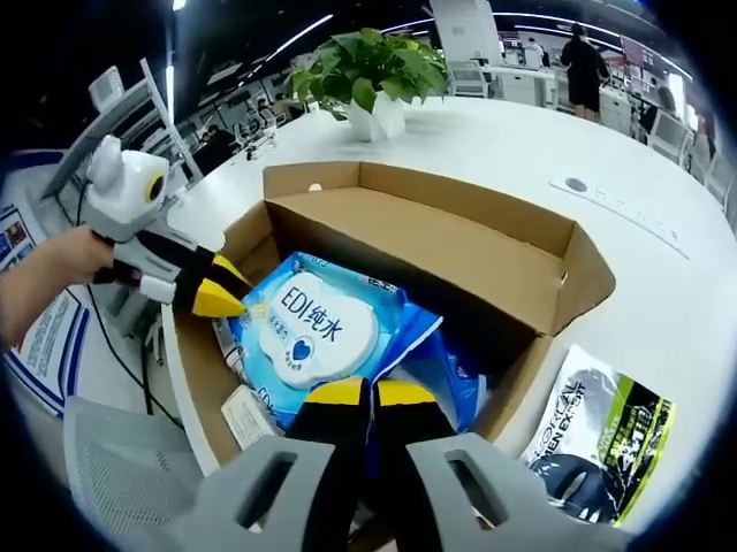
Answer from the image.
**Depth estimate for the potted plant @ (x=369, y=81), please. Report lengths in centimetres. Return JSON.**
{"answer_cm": 36.4}

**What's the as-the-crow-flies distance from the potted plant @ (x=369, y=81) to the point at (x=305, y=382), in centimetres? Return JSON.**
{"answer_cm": 49.6}

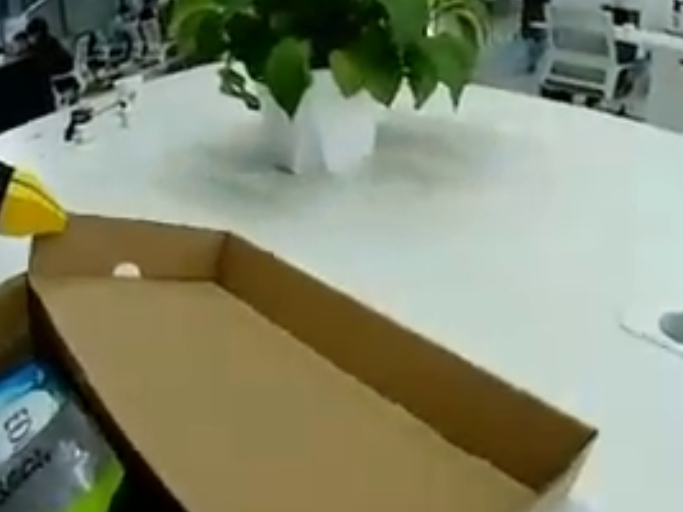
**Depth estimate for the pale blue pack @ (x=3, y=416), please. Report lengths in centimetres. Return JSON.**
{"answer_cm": 26.6}

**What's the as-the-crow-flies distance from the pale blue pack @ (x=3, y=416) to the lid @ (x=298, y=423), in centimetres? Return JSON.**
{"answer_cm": 18.9}

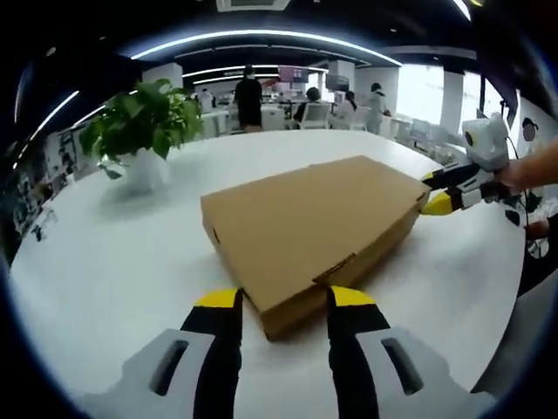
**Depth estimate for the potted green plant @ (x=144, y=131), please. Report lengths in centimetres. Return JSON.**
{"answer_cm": 29.5}

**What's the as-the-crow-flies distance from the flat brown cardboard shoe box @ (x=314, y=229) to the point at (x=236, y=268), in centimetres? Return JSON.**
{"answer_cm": 6.6}

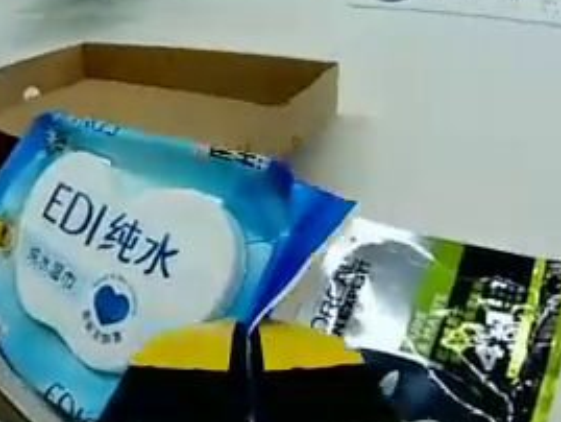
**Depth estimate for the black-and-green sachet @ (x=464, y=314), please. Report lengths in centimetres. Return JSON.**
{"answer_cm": 23.4}

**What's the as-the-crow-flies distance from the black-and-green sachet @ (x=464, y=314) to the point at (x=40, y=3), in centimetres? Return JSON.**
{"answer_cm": 89.6}

